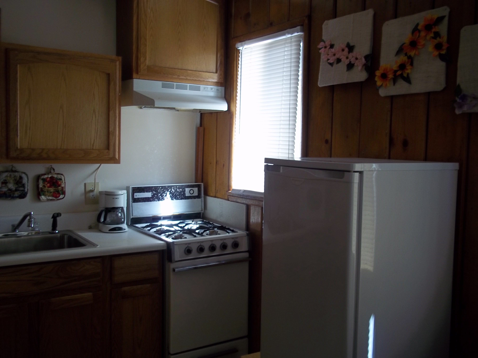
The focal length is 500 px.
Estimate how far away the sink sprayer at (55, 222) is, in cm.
284.7
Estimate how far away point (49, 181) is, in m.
2.877
